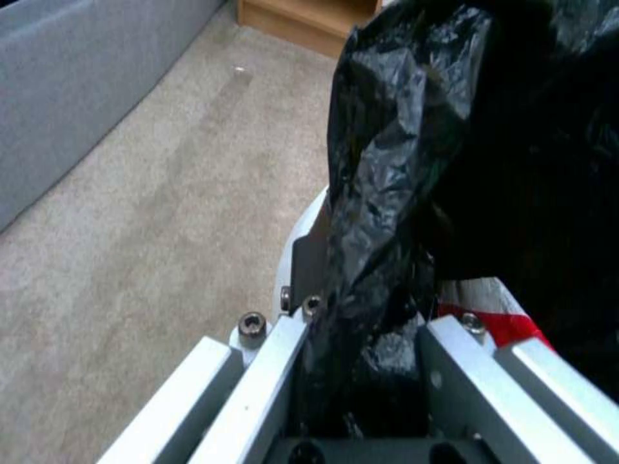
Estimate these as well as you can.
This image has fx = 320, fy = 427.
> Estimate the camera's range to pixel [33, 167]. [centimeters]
Somewhere near 45.8 centimeters.
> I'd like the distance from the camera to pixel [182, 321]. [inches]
Its depth is about 16.9 inches.
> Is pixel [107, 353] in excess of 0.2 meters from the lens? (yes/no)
Yes.
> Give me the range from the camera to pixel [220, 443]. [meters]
The depth is 0.062 meters.
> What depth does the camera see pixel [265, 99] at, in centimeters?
Around 75.1 centimeters.
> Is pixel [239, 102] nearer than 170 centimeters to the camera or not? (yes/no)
Yes.
